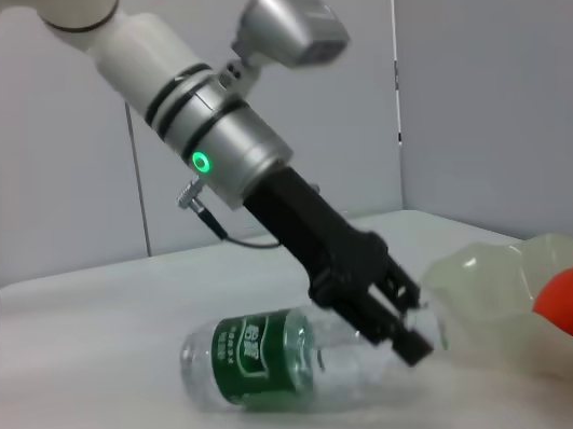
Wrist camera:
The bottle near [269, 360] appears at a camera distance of 42 cm.
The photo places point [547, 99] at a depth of 75 cm.
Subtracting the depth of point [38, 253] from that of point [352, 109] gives 14 cm.
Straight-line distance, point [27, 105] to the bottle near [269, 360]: 56 cm.
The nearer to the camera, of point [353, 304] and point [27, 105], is point [353, 304].
